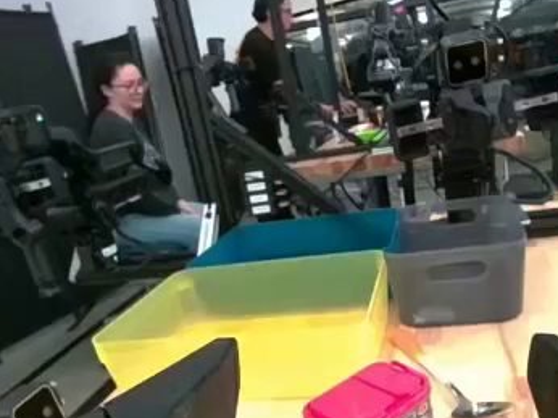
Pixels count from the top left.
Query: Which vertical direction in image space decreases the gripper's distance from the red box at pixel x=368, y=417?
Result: down
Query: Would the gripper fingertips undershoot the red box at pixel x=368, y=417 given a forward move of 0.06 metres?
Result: Yes
